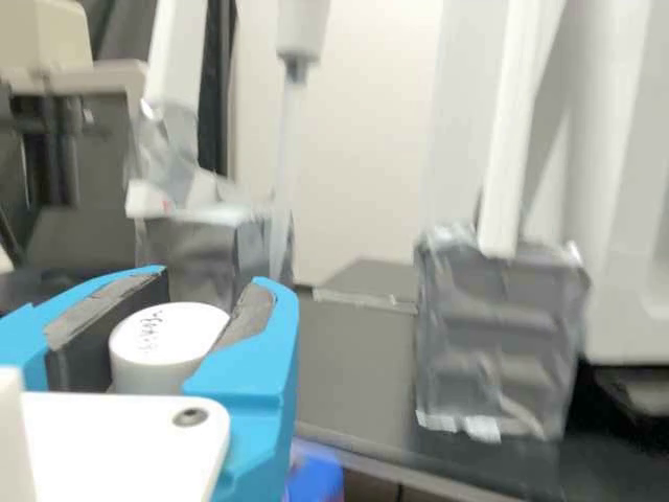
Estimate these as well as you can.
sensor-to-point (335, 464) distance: 0.263 m
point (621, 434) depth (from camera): 0.285 m
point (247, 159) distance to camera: 1.301 m
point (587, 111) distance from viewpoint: 0.304 m
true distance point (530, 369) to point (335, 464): 0.129 m
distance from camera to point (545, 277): 0.266 m
